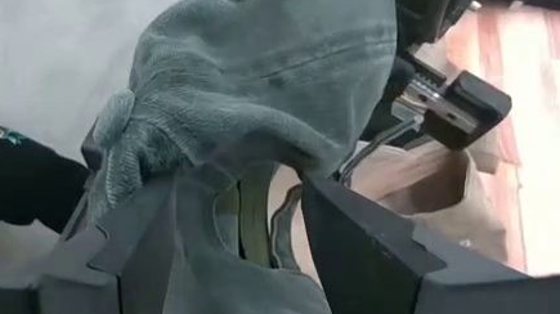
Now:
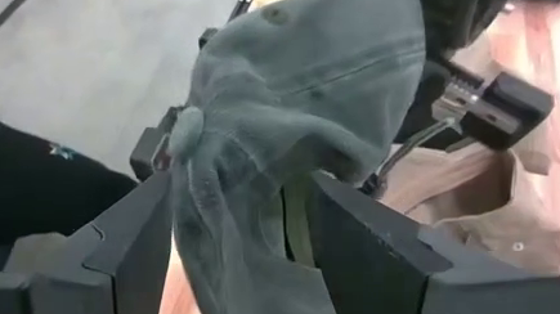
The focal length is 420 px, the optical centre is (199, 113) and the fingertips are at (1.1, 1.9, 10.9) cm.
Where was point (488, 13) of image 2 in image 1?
[456, 9]
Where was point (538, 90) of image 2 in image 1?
[498, 91]
